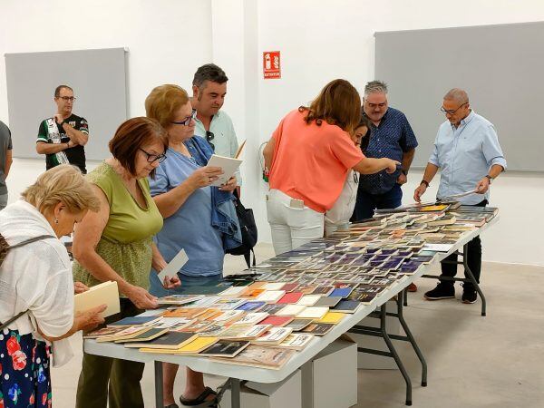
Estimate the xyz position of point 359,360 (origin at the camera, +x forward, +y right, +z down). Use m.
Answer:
(3.54, 0.49, 0.87)

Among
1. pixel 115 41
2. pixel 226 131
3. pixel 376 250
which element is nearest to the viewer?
pixel 376 250

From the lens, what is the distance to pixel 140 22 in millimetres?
7180

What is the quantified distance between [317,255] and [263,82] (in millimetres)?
3983

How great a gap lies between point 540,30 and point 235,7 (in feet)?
9.63

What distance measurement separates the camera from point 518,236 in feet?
19.5

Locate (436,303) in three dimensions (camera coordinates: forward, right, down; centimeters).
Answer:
(474, 122, 74)

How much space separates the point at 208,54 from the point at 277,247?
12.8 feet

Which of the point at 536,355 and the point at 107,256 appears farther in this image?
the point at 536,355

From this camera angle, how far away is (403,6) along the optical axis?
20.0ft

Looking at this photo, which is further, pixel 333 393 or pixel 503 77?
pixel 503 77

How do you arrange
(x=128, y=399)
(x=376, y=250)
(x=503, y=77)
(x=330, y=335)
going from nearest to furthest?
(x=330, y=335) < (x=128, y=399) < (x=376, y=250) < (x=503, y=77)

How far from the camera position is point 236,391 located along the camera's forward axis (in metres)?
1.93

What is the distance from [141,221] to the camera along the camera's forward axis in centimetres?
234

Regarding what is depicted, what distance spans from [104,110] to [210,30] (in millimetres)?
1554

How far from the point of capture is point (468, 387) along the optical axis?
330 cm

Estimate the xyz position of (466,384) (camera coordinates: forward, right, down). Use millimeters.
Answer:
(3338, 1018, 946)

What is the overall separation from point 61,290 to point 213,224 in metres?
1.09

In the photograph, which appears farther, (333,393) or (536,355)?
(536,355)

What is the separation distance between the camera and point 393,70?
243 inches

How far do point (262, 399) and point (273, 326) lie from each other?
0.31 metres

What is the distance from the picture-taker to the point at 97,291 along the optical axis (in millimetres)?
2012

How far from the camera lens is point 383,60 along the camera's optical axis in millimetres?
6176
